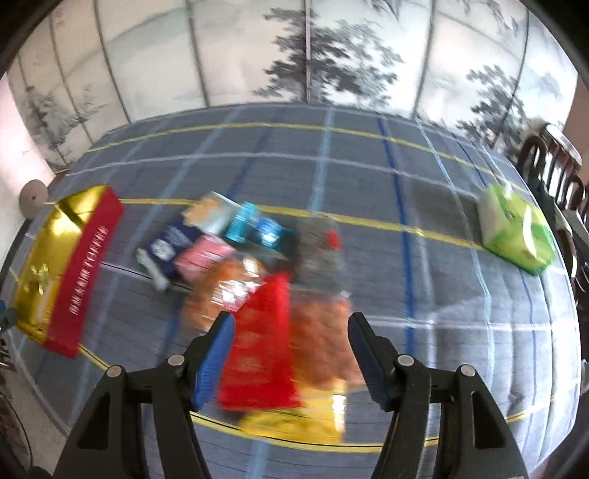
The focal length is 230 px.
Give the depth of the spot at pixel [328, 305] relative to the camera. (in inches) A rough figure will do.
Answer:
7 in
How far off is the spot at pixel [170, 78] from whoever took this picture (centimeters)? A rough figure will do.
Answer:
71 cm
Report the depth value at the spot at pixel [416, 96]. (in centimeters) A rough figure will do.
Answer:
70 cm
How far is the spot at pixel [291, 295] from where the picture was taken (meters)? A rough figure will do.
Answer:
0.18 m
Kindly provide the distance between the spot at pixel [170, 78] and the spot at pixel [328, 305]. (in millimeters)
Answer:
1191 mm
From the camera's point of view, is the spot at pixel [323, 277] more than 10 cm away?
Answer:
yes
